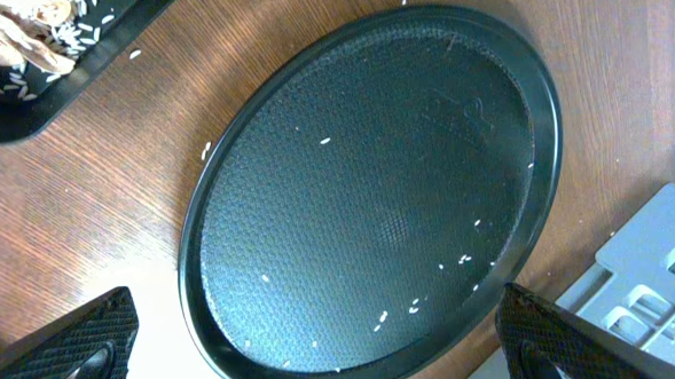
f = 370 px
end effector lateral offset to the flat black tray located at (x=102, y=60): Left 10.4 cm
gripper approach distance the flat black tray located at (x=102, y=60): 11.3 cm
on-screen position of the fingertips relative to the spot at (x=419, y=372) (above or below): Above
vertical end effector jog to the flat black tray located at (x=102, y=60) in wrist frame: Up 4.3 cm
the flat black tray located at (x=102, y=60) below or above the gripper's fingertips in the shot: Above
